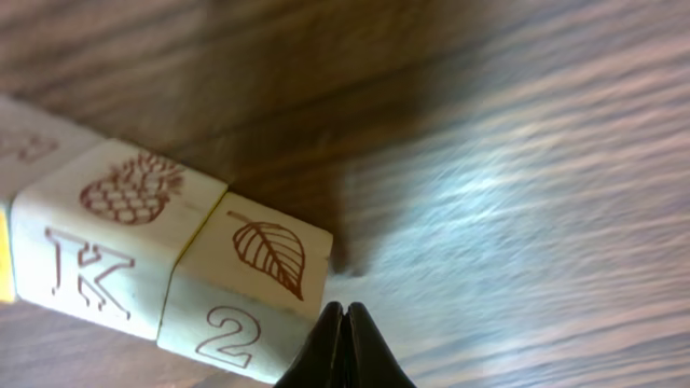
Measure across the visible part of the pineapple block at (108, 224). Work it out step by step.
True size: about 4.2 cm
Edges: (72, 313), (139, 149)
Size in the image = sqrt((139 - 72)^2 + (313 - 149)^2) = 177 px
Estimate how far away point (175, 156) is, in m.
0.089
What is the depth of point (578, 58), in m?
0.071
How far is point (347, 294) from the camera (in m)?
0.109
